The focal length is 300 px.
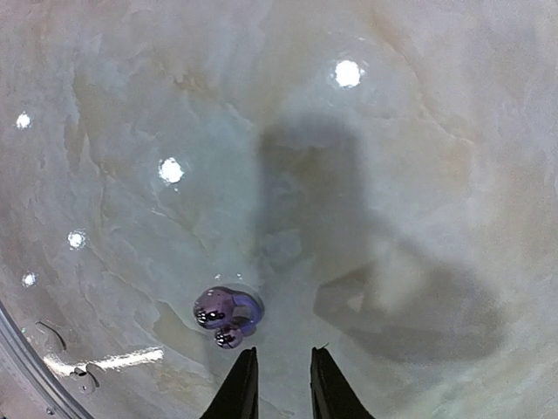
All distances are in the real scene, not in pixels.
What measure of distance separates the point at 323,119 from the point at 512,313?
12.9 cm

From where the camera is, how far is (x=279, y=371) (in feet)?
0.448

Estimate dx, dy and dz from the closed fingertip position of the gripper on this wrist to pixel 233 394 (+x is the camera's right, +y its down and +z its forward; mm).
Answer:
(-13, -5, -28)

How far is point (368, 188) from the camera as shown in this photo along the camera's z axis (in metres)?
0.105

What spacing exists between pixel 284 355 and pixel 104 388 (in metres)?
0.164

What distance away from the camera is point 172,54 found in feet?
0.334

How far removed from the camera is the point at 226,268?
0.124 m

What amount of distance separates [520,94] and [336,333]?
12.9 cm

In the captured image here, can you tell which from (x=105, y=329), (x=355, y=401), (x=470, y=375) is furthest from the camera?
(x=105, y=329)

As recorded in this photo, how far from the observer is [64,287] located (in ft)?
0.490

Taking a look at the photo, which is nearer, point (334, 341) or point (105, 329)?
point (334, 341)

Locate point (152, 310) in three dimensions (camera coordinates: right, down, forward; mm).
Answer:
(-67, 53, 139)

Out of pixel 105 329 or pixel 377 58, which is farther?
pixel 105 329

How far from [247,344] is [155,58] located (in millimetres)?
135

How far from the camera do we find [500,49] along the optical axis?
0.265 ft

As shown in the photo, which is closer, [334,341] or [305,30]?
[305,30]

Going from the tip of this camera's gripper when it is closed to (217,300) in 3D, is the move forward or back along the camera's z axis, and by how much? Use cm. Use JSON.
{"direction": "forward", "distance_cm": 2.4}

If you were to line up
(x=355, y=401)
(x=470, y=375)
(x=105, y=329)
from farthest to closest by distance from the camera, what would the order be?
(x=105, y=329)
(x=470, y=375)
(x=355, y=401)

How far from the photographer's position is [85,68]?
0.109 m

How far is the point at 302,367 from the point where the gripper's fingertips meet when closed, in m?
0.049

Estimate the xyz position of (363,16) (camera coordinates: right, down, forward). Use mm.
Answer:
(29, -68, 88)

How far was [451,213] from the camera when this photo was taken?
102 mm

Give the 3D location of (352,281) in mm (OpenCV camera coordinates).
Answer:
(29, 30, 116)

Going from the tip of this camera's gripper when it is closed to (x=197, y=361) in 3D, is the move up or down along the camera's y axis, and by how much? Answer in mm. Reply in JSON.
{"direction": "down", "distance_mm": 31}

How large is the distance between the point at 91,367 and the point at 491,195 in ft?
0.874

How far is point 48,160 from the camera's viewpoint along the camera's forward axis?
12.6 cm

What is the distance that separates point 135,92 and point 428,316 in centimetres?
15.9
